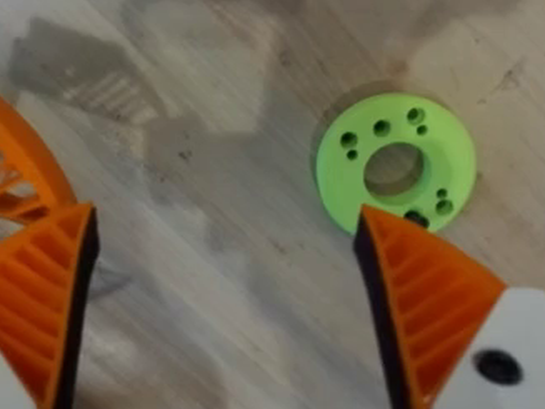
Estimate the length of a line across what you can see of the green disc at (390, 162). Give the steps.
Physical span: about 8.8 cm
Edge pixels: (315, 165), (473, 159)
Apparent span = sqrt((473 - 315)^2 + (165 - 159)^2) = 158 px
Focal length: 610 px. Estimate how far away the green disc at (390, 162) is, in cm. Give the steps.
Distance = focal length * physical span / apparent span = 610 * 8.8 / 158 = 34.0 cm
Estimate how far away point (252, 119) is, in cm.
35.9
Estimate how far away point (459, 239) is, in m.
0.376
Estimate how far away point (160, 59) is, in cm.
35.1
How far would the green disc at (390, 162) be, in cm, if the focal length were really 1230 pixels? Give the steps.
Distance = focal length * physical span / apparent span = 1230 * 8.8 / 158 = 68.5 cm
